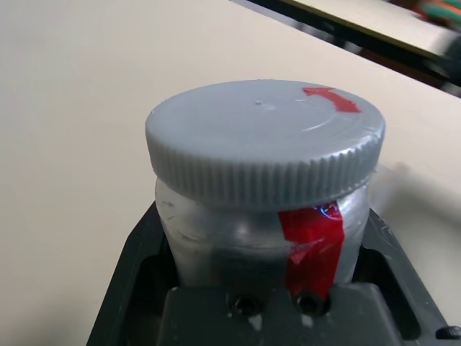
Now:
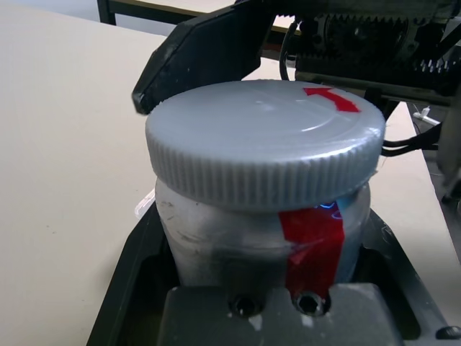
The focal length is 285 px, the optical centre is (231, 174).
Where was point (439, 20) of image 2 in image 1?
out of view
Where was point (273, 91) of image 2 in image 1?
on the gripper
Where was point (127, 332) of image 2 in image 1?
on the gripper
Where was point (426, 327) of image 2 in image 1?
on the gripper
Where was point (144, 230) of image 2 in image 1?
on the gripper
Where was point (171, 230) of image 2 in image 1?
on the gripper
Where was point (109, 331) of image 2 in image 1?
on the gripper
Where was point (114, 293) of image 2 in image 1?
on the gripper
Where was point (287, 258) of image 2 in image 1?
on the gripper
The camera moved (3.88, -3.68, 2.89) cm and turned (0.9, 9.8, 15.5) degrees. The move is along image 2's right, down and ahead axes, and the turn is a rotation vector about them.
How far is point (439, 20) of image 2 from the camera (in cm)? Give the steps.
Match in image 1: out of view, so can't triangulate
Depth ≈ 10.4 cm
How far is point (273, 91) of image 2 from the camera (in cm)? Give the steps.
Match in image 1: it moves with the camera, so can't triangulate
Depth ≈ 8.9 cm
